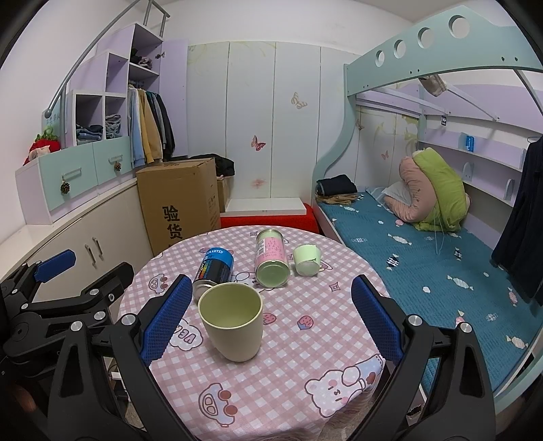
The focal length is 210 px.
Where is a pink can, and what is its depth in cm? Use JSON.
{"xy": [272, 271], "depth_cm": 39.3}
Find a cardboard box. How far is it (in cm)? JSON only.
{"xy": [223, 184], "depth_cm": 157.1}
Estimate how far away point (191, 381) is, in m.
0.211
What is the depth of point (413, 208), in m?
1.252
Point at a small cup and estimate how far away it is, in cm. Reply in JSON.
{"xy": [306, 256], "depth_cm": 42.3}
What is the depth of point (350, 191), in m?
1.634
